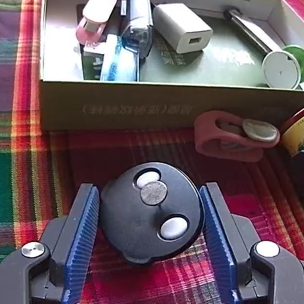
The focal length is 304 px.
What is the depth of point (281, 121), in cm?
19.9
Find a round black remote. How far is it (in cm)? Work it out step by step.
Pixel: (153, 214)
Edge pixels: (105, 235), (197, 189)
Size in the image = √((197 - 105)² + (235 - 189)²) = 103 px
Actual size ≈ 3.9 cm
Depth = focal length · actual size / size in the image = 304 · 3.9 / 103 = 11.5 cm
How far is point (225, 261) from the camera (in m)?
0.077
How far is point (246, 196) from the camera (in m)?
0.160
